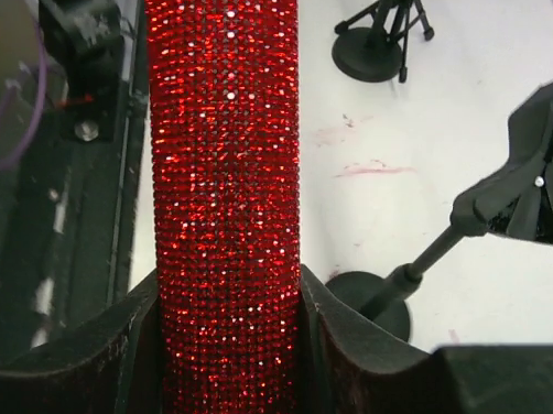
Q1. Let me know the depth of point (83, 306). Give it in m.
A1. Close to 0.454 m.

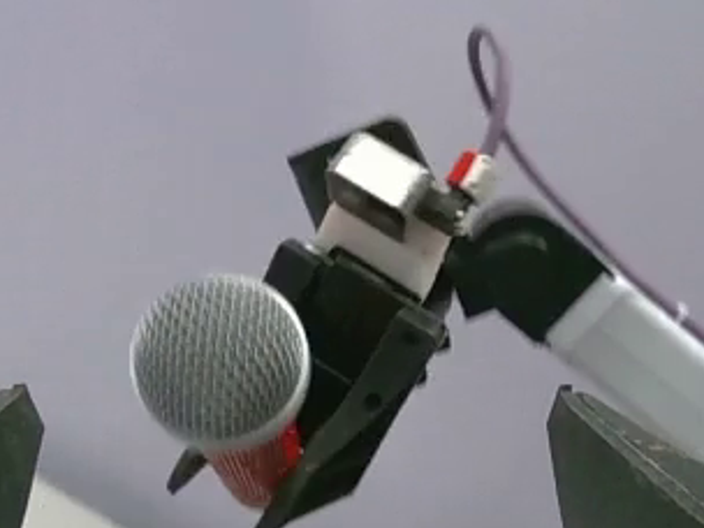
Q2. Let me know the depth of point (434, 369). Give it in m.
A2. Close to 0.861 m.

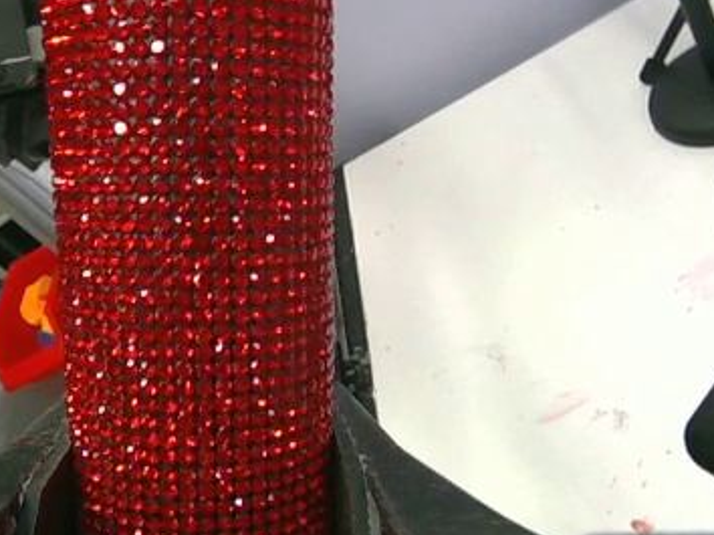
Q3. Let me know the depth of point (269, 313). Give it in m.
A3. Close to 0.094 m.

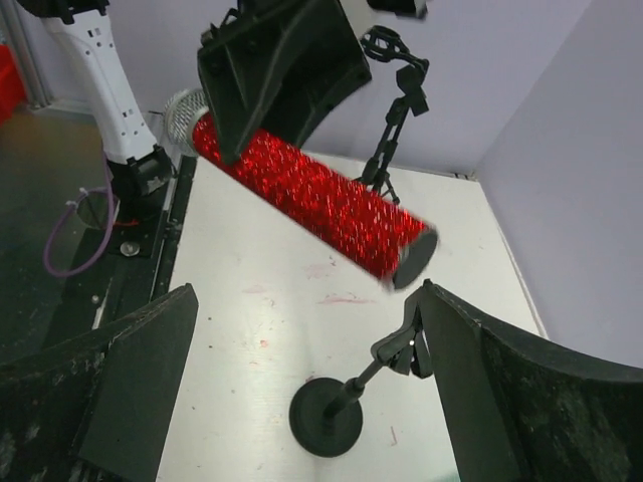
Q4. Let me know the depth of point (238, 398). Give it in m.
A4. Close to 0.566 m.

